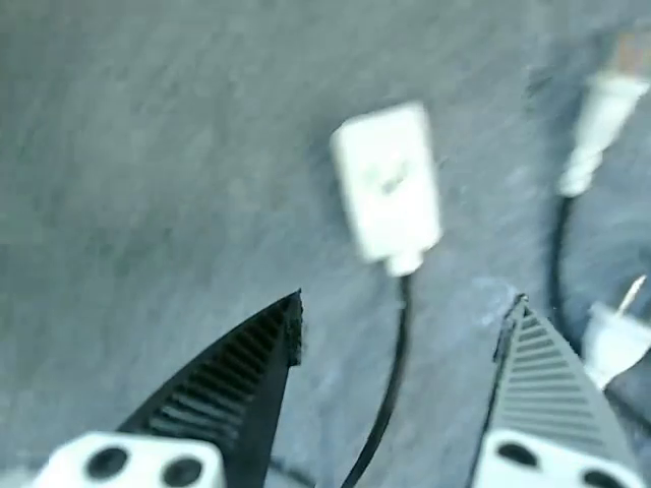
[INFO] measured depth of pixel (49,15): 8 inches.
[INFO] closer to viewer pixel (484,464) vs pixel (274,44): Pixel (484,464).
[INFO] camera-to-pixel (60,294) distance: 8 inches.
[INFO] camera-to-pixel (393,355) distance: 8 inches.
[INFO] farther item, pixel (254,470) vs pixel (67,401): Pixel (67,401).
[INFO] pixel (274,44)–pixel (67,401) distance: 8 inches.
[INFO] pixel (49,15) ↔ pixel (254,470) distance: 8 inches.
